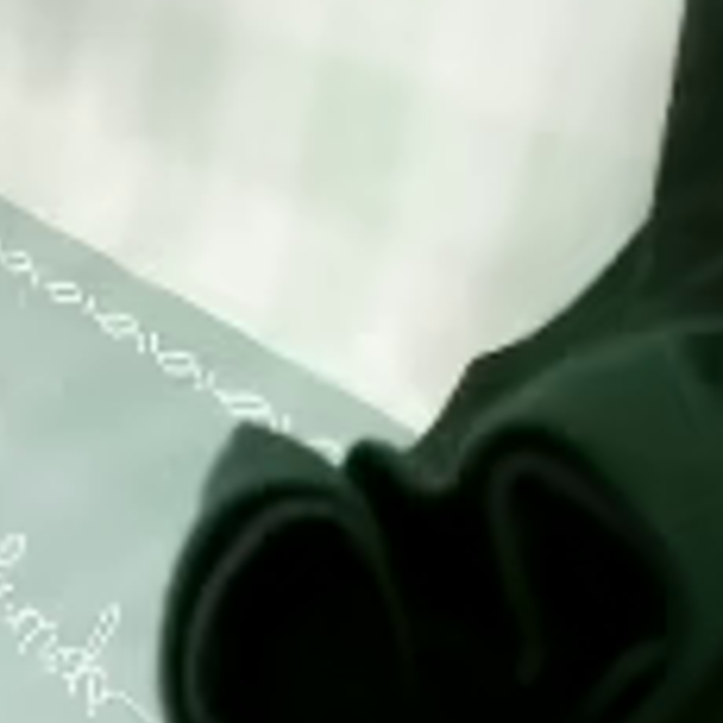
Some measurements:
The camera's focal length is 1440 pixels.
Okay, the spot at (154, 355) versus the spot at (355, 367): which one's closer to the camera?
spot at (355, 367)
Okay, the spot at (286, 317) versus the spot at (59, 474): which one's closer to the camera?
spot at (286, 317)
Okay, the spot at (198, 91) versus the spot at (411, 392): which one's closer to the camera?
spot at (411, 392)
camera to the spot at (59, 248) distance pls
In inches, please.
19.4
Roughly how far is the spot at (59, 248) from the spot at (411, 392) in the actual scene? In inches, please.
7.2
